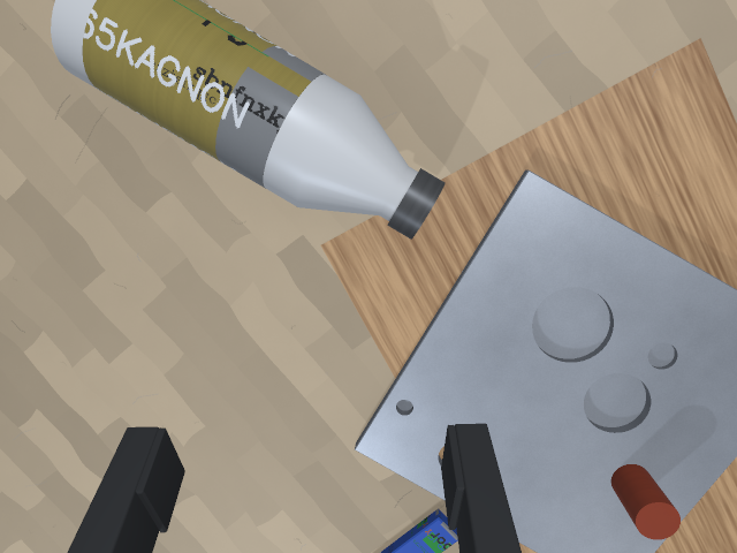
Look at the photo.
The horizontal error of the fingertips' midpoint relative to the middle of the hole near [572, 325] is 11 cm.
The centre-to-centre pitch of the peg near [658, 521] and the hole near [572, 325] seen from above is 9 cm.
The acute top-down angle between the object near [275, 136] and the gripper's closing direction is 31 deg.
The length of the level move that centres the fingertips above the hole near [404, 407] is 6 cm.
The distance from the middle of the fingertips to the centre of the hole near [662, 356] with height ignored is 15 cm.
